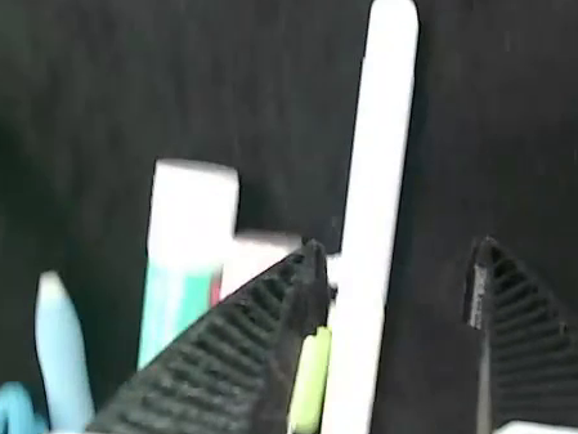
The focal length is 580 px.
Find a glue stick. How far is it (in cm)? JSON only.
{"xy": [195, 201], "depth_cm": 14.3}
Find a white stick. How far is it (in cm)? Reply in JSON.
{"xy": [386, 86], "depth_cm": 14.4}
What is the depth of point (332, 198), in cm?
15.6
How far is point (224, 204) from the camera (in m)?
0.146
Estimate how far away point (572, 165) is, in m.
0.148
